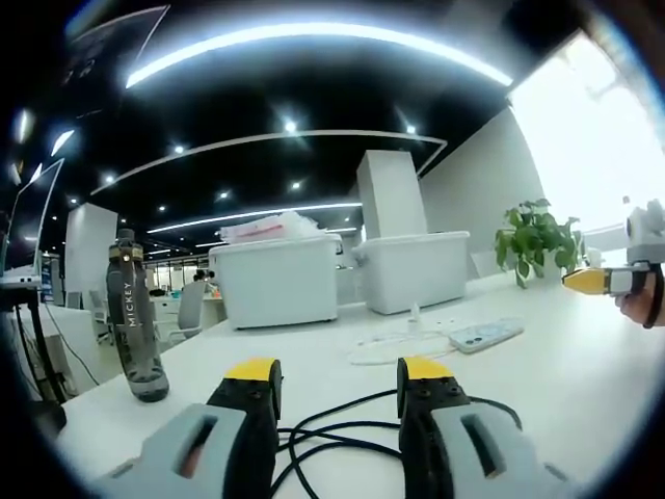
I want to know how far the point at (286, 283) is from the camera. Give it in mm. 655
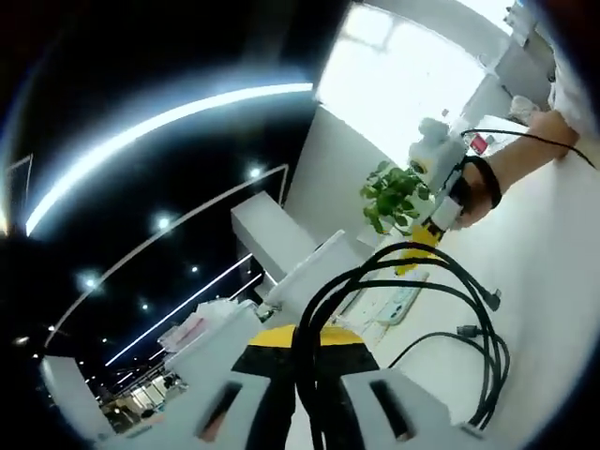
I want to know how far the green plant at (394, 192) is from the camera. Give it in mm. 774
